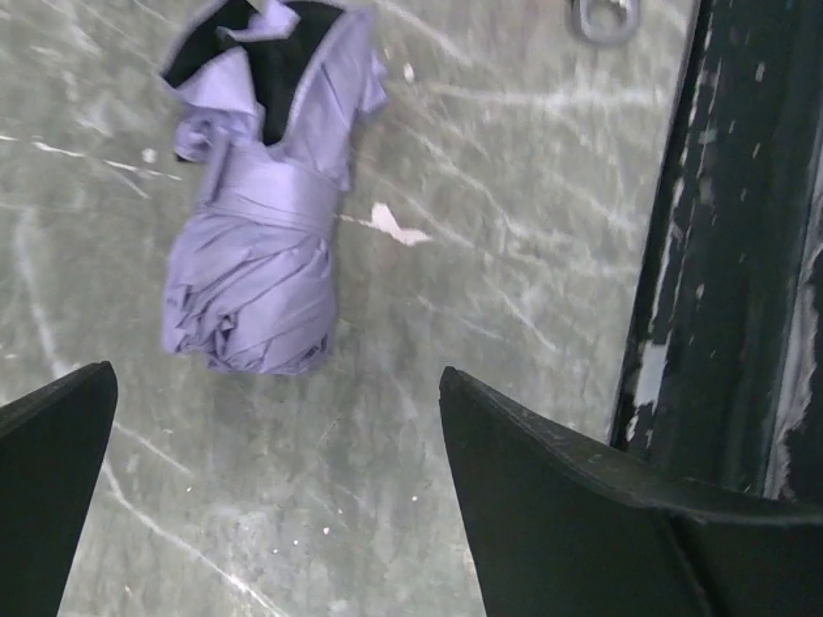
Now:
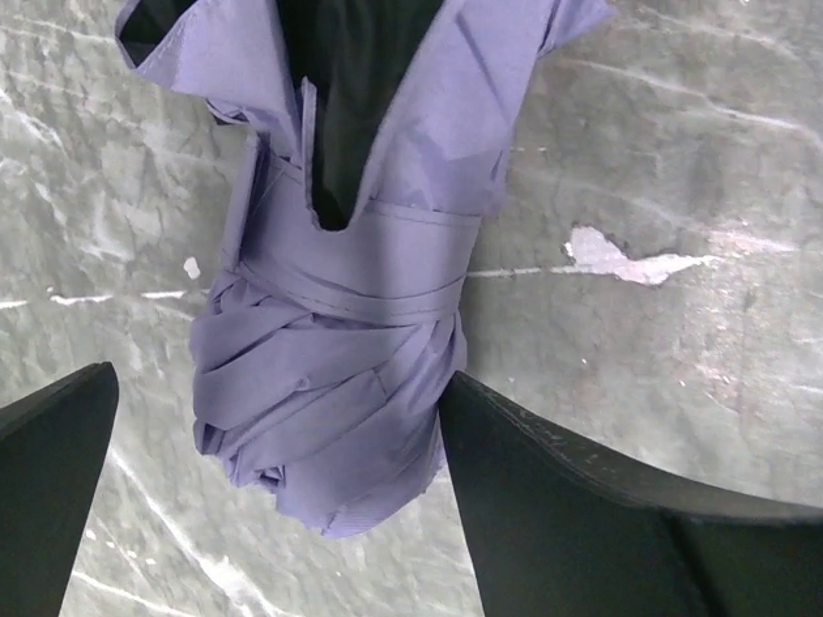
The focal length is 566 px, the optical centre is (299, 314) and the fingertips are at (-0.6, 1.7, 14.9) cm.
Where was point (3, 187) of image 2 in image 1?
[38, 64]
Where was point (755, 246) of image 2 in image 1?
[457, 239]
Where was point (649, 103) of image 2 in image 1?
[426, 155]
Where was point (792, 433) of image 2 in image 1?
[454, 345]
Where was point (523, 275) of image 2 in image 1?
[344, 220]
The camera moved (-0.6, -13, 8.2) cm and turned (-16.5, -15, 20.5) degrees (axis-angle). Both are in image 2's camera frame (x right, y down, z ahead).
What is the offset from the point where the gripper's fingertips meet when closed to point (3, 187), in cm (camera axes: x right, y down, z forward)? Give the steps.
Match in image 1: (38, 64)
Lens distortion: small
Corrected for the turn = (38, 64) rotated by (16.5, 15, -20.5) degrees = (73, -25)
Parallax in y = -25 - 187 = -212 px
Pixels from centre = -25 - 314 = -339 px
Depth = (focal length * move down - pixels from centre * move ahead) / parallax = (566 * (-13) - (-339) * 8.2) / (-212) = (-7358 - (-2779.8)) / (-212) = -4578.2 / (-212) = 21.6 cm
Right of the camera = (x - centre x) * depth / focal length = (3 - 299) * 21.6 / 566 = -11.3 cm
Down from the camera = (y - centre y) * depth / focal length = (187 - 314) * 21.6 / 566 = -4.8 cm
From the fingertips = (right, down, depth) - fingertips = (-11.3, -4.8, 21.6) - (-0.6, 1.7, 14.9) = (-10.7, -6.5, 6.7) cm
Between the fingers? no
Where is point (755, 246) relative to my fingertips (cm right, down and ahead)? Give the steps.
Match in image 1: (457, 239)
Lens distortion: small
Corrected for the turn = (457, 239) rotated by (16.5, 15, -20.5) degrees = (579, -52)
Parallax in y = -52 - 246 = -298 px
Pixels from centre = -52 - 314 = -366 px
Depth = (focal length * move down - pixels from centre * move ahead) / parallax = (566 * (-13) - (-366) * 8.2) / (-298) = (-7358 - (-3001.2)) / (-298) = -4356.8 / (-298) = 14.6 cm
Right of the camera: about 12.0 cm
Down from the camera: about -1.8 cm
From the fingertips = (right, down, depth) - fingertips = (12.0, -1.8, 14.6) - (-0.6, 1.7, 14.9) = (12.6, -3.5, -0.3) cm
Between the fingers? no
